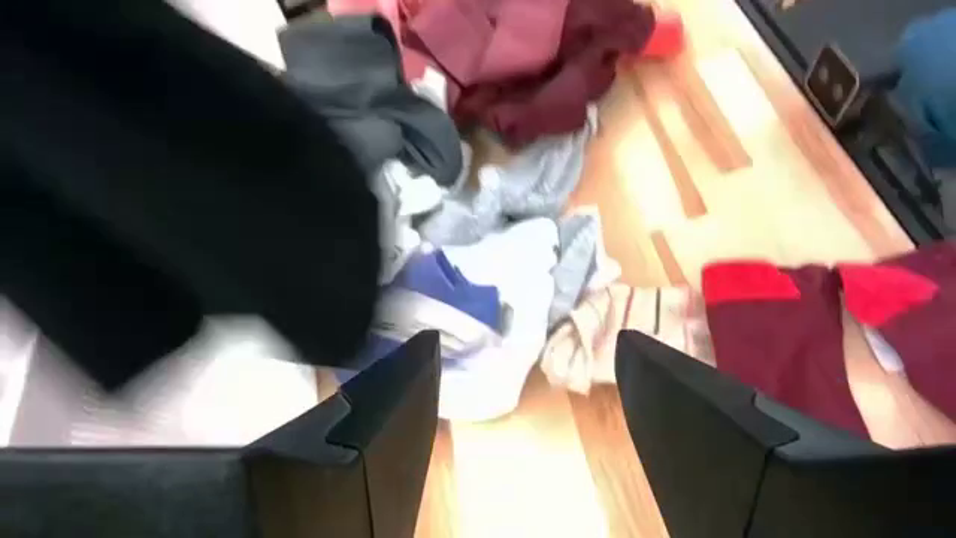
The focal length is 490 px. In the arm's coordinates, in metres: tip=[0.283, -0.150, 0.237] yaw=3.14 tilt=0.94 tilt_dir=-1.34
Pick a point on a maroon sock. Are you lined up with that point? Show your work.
Maroon sock: pixel (774, 323)
Spot straight below the gripper: (613, 491)
Error right in the picture ~ 0.106 m
Error up in the picture ~ 0.080 m
Picture right, in the arm's axes = (cos(yaw), sin(yaw)) = (cos(3.14), sin(3.14)) = (-1.000, 0.002)
Picture up, in the arm's axes = (-sin(yaw), cos(yaw)) = (-0.002, -1.000)
Move = error right * picture right + error up * picture up = 0.106 * (-1.000, 0.002) + 0.080 * (-0.002, -1.000) = (-0.106, -0.080) m
New position = tip + move = (0.283, -0.150) + (-0.106, -0.080) = (0.177, -0.230) m
Distance to move = sqrt((-0.106)**2 + (-0.080)**2) = 0.133 m
Lined up (within 0.02 m)? 0.133 >= 0.02, so no
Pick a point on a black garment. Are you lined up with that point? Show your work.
Black garment: pixel (339, 53)
Spot straight below the gripper: (613, 491)
Error right in the picture ~ -0.160 m
Error up in the picture ~ 0.315 m
Picture right, in the arm's axes = (cos(yaw), sin(yaw)) = (cos(3.14), sin(3.14)) = (-1.000, 0.002)
Picture up, in the arm's axes = (-sin(yaw), cos(yaw)) = (-0.002, -1.000)
Move = error right * picture right + error up * picture up = -0.160 * (-1.000, 0.002) + 0.315 * (-0.002, -1.000) = (0.159, -0.315) m
New position = tip + move = (0.283, -0.150) + (0.159, -0.315) = (0.442, -0.465) m
Distance to move = sqrt(0.159**2 + (-0.315)**2) = 0.353 m
Lined up (within 0.02 m)? 0.353 >= 0.02, so no
